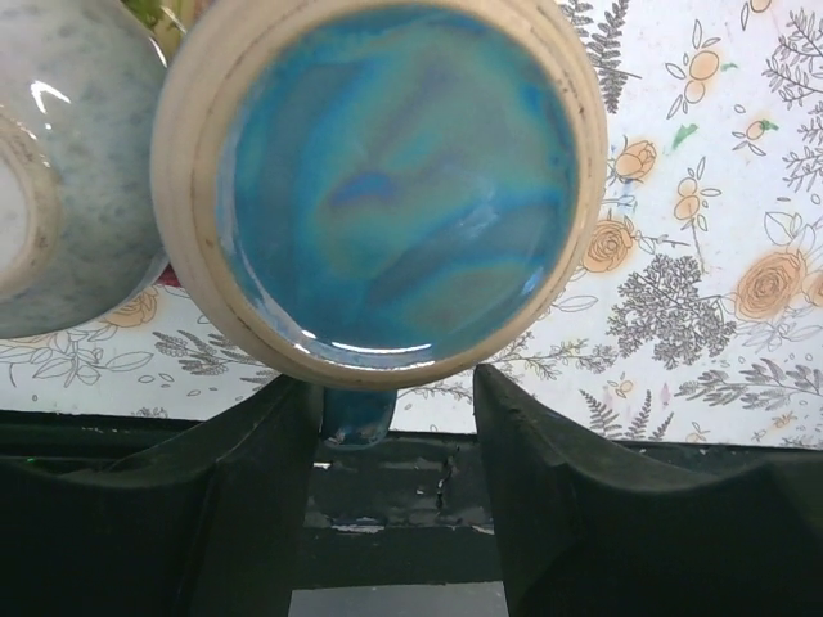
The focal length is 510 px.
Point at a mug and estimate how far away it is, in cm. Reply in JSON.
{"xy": [378, 170], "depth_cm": 8.5}
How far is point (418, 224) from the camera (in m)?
0.09
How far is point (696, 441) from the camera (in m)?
0.31
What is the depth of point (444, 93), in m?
0.08
